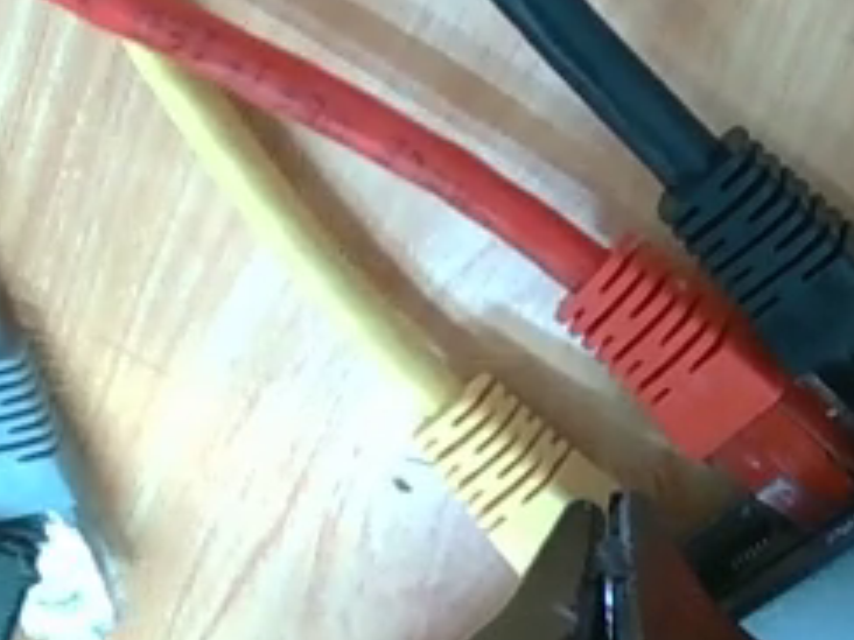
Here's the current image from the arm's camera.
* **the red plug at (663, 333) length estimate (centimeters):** 3
